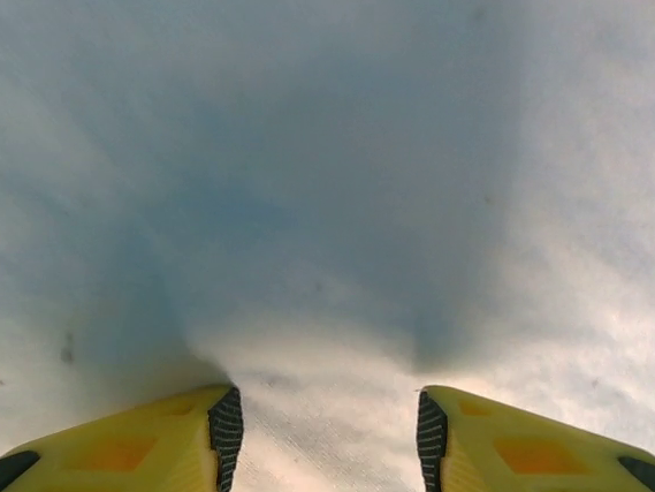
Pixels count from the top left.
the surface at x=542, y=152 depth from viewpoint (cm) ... 8.9
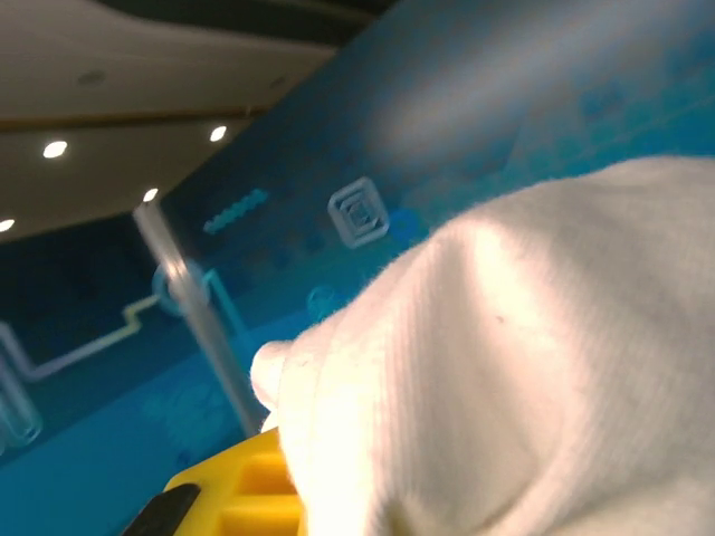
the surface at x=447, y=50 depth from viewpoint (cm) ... 55.1
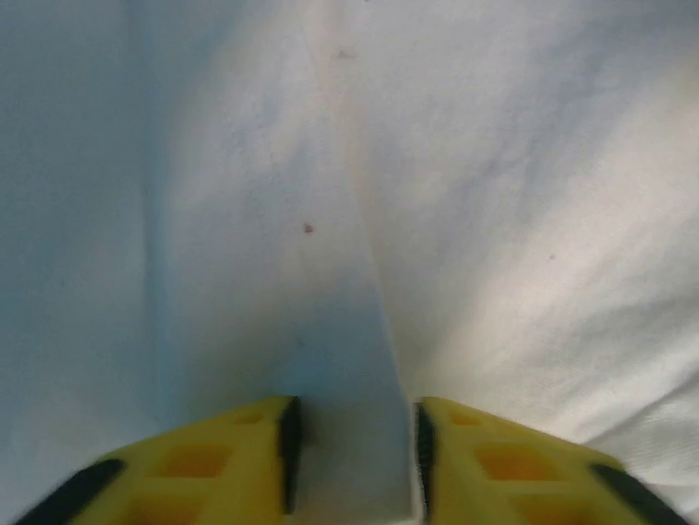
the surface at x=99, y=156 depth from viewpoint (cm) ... 9.4
